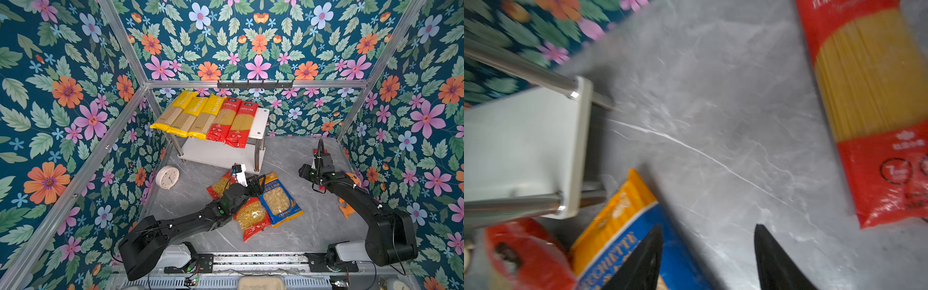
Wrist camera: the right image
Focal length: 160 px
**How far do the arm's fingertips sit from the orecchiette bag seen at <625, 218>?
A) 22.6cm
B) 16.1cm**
B)

